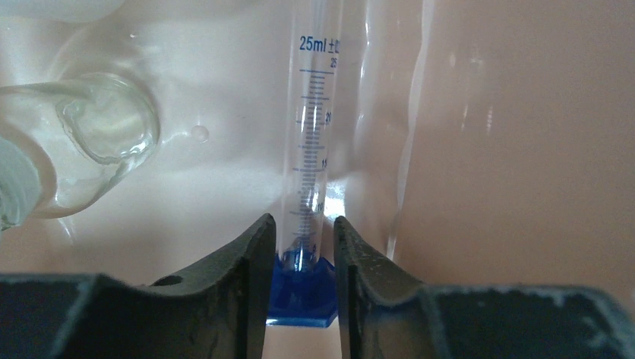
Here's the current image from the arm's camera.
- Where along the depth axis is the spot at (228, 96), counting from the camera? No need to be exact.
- Seen from the camera, the spot at (228, 96) lies at a depth of 15 cm.
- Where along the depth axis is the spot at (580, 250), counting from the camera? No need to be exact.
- Seen from the camera, the spot at (580, 250) lies at a depth of 20 cm.
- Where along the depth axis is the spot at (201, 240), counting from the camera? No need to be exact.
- Seen from the camera, the spot at (201, 240) lies at a depth of 18 cm.
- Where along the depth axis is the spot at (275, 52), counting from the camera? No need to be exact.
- Seen from the camera, the spot at (275, 52) lies at a depth of 15 cm.
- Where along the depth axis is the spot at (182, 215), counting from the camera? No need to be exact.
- Seen from the camera, the spot at (182, 215) lies at a depth of 17 cm.
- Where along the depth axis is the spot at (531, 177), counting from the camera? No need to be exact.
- Seen from the camera, the spot at (531, 177) lies at a depth of 18 cm.
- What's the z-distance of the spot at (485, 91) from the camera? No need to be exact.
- By my estimate, the spot at (485, 91) is 16 cm from the camera.
